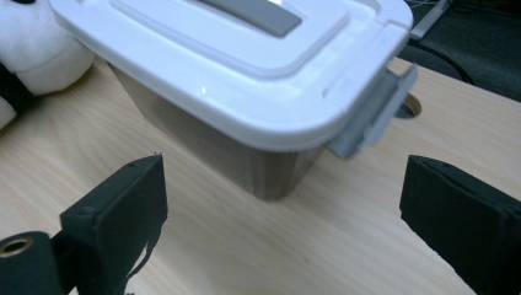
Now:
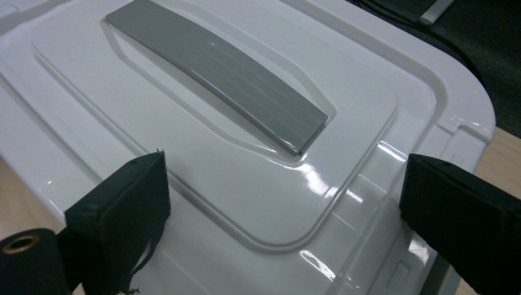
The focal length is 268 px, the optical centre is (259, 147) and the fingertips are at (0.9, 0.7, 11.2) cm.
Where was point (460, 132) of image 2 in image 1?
[390, 25]
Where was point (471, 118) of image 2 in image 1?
[396, 17]
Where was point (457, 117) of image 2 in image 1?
[386, 15]
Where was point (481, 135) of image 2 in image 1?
[402, 24]
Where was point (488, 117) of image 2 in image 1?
[407, 17]
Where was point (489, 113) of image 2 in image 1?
[408, 15]
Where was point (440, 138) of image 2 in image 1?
[376, 27]
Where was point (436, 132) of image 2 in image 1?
[374, 24]
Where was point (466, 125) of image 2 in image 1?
[392, 19]
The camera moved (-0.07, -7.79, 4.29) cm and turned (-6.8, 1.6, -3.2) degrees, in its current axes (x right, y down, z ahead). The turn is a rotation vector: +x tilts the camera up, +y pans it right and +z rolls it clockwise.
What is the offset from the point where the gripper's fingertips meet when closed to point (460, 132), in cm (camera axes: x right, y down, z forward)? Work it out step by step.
In image 1: (390, 25)
Lens distortion: small
With the camera's turn undone = (390, 25) rotated by (6.8, -1.6, 3.2) degrees = (396, -6)
Shift in y = -6 − 132 = -138 px
Pixels from centre = -6 − 147 = -153 px
Depth = (focal length × move down − pixels from centre × move ahead) / shift = (268 × (-7.79) − (-153) × 4.29) / (-138) = (-2087.72 − (-656.37)) / (-138) = -1431.35 / (-138) = 10.4 cm
Right of the camera = (x − centre x) × depth / focal length = (460 − 259) × 10.4 / 268 = 7.8 cm
Down from the camera = (y − centre y) × depth / focal length = (132 − 147) × 10.4 / 268 = -0.6 cm
Offset = (right, down, depth) − fingertips = (7.8, -0.6, 10.4) − (0.9, 0.7, 11.2) = (6.9, -1.3, -0.8) cm
Is that point where the fingertips would close? no
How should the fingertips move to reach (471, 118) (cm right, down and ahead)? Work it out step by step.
In image 1: (396, 17)
Lens distortion: small
With the camera's turn undone = (396, 17) rotated by (6.8, -1.6, 3.2) degrees = (404, -14)
Shift in y = -14 − 118 = -132 px
Pixels from centre = -14 − 147 = -161 px
Depth = (focal length × move down − pixels from centre × move ahead) / shift = (268 × (-7.79) − (-161) × 4.29) / (-132) = (-2087.72 − (-690.69)) / (-132) = -1397.03 / (-132) = 10.6 cm
Right of the camera = (x − centre x) × depth / focal length = (471 − 259) × 10.6 / 268 = 8.4 cm
Down from the camera = (y − centre y) × depth / focal length = (118 − 147) × 10.6 / 268 = -1.1 cm
Offset = (right, down, depth) − fingertips = (8.4, -1.1, 10.6) − (0.9, 0.7, 11.2) = (7.5, -1.8, -0.6) cm
Is that point where the fingertips would close? no
